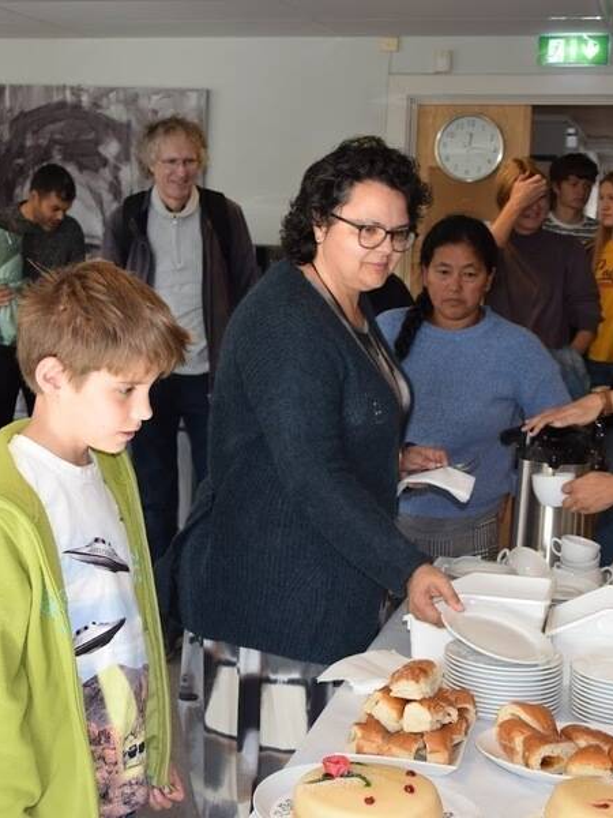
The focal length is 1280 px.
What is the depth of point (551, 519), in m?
2.80
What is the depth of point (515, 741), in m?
1.69
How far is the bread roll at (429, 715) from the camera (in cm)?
169.7
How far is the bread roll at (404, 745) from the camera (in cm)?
165.8
